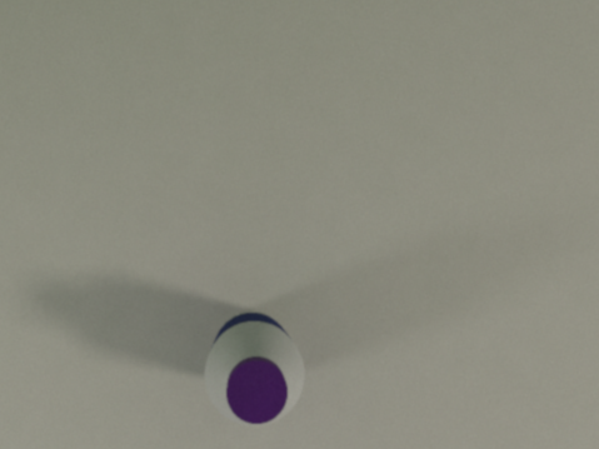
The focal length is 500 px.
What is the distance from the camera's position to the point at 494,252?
417 millimetres

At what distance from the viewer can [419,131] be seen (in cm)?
42.0

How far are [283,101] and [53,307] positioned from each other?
9.55 inches

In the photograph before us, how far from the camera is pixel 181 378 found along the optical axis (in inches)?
14.91

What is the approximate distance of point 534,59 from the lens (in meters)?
0.438

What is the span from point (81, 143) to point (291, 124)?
169 mm

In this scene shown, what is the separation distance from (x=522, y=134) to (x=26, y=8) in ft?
1.378

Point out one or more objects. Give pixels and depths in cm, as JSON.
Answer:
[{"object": "bottle", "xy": [255, 374], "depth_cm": 24.4}]

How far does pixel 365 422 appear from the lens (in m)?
0.392

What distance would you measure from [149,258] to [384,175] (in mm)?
199

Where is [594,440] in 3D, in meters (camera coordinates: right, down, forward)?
(0.229, 0.168, 0.411)

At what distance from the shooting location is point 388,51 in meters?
0.424

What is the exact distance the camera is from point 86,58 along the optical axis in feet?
1.295

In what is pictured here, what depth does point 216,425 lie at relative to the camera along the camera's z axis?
0.378m

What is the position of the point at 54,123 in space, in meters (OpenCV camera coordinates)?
(-0.196, -0.081, 0.387)
